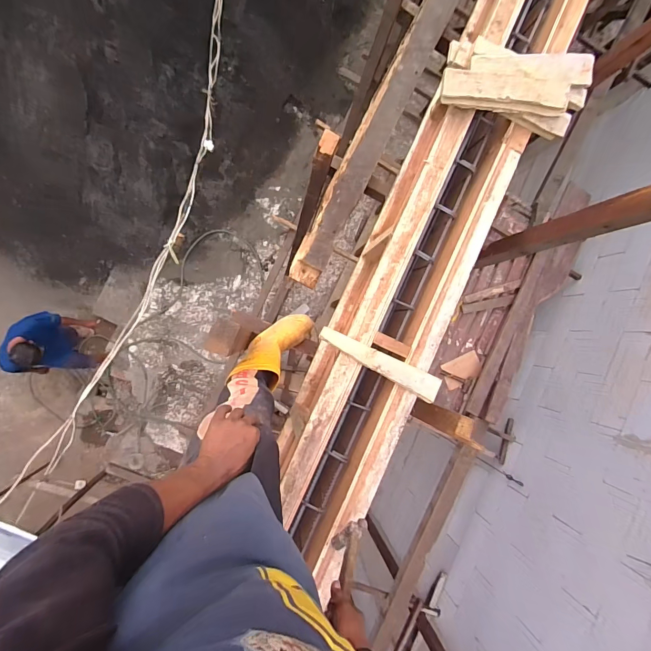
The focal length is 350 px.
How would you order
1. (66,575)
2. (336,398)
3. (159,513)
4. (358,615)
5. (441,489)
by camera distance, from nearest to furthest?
(66,575)
(159,513)
(358,615)
(336,398)
(441,489)

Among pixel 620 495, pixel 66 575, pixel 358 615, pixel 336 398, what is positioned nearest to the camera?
pixel 66 575

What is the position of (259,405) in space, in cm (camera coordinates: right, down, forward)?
(-14.5, 17.5, 77.1)

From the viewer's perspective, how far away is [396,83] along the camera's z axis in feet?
3.99

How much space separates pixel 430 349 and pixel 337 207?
58.8cm

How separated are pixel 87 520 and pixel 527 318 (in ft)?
8.43

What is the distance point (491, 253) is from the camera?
4.144ft

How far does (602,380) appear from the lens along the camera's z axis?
202.0 centimetres

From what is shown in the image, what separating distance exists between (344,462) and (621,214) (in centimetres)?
89.4

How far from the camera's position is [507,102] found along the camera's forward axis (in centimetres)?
89.2

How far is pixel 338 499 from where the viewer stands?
35.27 inches

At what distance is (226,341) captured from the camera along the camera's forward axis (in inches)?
27.75

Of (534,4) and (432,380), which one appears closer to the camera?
(432,380)

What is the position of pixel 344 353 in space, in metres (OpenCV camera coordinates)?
(0.049, 0.070, 0.886)

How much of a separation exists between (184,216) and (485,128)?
177.3 cm

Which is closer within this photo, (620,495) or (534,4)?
(534,4)

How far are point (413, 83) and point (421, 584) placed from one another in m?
2.77

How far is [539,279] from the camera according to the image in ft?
7.74

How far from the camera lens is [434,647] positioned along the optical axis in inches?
80.97

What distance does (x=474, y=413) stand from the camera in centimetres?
224.5

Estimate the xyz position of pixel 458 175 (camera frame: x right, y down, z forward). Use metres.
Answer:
(0.396, -0.446, 1.049)

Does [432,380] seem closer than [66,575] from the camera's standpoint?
No

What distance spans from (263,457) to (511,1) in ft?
4.24
